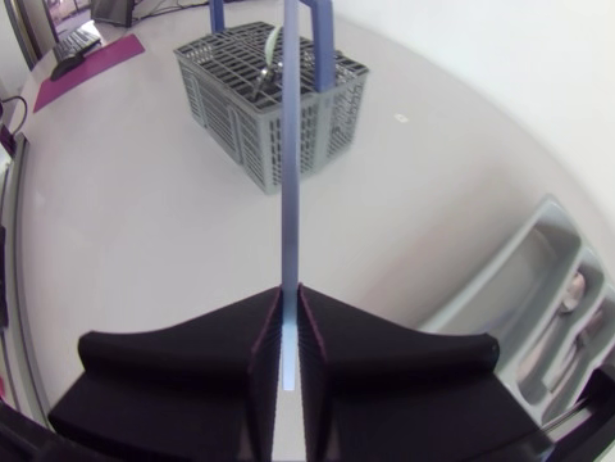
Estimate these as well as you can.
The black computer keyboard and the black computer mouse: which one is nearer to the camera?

the black computer mouse

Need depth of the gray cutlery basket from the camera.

286 mm

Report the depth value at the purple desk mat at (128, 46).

634 mm

